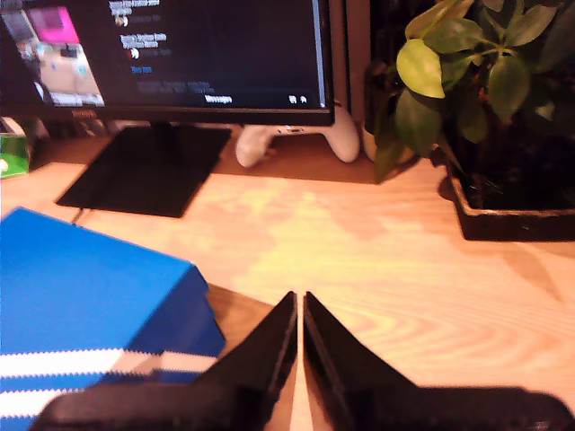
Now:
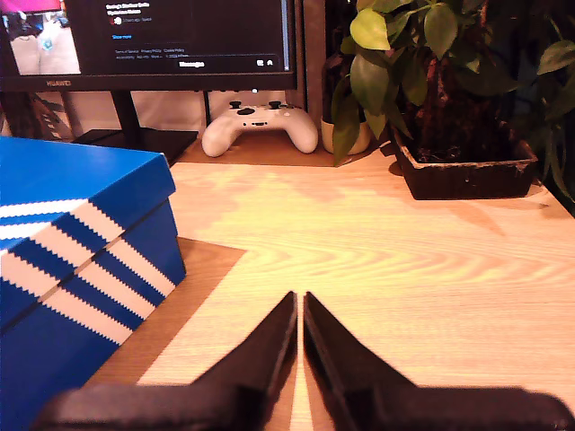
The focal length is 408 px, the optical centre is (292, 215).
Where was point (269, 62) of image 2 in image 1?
[303, 99]
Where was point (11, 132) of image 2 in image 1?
[47, 131]
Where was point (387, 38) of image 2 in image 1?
[441, 83]
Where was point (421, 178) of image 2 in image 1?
[473, 223]
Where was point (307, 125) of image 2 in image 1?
[348, 135]
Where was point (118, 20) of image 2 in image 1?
[135, 52]
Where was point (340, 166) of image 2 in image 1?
[384, 183]
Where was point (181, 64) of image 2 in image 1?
[207, 98]
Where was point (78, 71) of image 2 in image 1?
[102, 101]
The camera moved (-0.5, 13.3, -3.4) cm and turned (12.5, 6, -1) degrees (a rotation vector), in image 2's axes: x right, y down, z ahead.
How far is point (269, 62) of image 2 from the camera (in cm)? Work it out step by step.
Same point in image 1: (303, 99)
Lens distortion: small
Corrected for the turn = (303, 99) rotated by (-12.5, -6, 1) degrees = (262, 191)
Parallax in y = 191 − 62 = 129 px
Pixels from centre = 191 − 215 = -24 px
Depth = (focal length × move down − pixels from centre × move ahead) ÷ parallax = (408 × 13.3 − (-24) × (-3.4)) ÷ 129 = (5426.4 − 81.6) ÷ 129 = 5344.8 ÷ 129 = 41.4 cm
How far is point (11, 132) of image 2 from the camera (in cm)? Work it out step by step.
Same point in image 1: (47, 131)
Lens distortion: small
Corrected for the turn = (47, 131) rotated by (-12.5, -6, 1) degrees = (-8, 214)
Parallax in y = 214 − 132 = 82 px
Pixels from centre = 214 − 215 = -1 px
Depth = (focal length × move down − pixels from centre × move ahead) ÷ parallax = (408 × 13.3 − (-1) × (-3.4)) ÷ 82 = (5426.4 − 3.4) ÷ 82 = 5423 ÷ 82 = 66.1 cm
